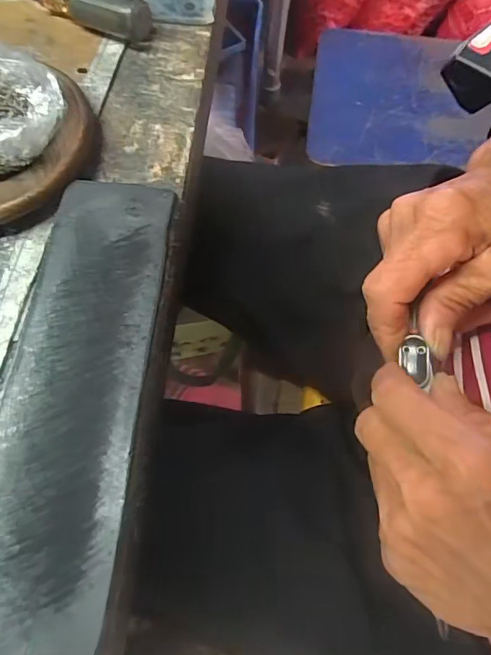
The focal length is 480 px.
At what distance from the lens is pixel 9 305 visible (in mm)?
225

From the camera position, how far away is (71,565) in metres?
0.18

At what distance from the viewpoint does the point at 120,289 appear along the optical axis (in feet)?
0.73

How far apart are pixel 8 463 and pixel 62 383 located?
0.120ft

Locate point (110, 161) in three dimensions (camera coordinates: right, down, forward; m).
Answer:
(-0.077, -0.095, 0.261)

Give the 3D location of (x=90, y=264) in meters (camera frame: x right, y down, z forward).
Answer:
(-0.075, -0.031, 0.225)

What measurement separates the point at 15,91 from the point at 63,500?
214 mm

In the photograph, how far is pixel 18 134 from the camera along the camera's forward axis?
0.750 feet

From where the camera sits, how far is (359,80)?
969 millimetres

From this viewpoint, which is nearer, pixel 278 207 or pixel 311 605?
pixel 311 605

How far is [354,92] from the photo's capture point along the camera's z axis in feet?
3.15

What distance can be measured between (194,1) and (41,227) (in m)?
0.19

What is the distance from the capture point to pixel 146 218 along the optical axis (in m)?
0.24

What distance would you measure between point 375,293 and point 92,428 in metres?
0.13

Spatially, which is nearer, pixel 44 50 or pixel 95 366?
pixel 95 366

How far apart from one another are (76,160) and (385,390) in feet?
0.61

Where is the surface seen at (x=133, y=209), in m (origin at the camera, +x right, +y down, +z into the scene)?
(-0.057, -0.061, 0.237)

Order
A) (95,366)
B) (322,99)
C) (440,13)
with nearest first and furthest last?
(95,366), (322,99), (440,13)

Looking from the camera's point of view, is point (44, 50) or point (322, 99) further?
point (322, 99)

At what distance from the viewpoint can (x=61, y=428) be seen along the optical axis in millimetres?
197

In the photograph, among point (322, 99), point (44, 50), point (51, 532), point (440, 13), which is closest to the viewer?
point (51, 532)

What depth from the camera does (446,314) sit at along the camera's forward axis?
0.699 ft

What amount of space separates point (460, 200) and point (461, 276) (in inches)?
1.38
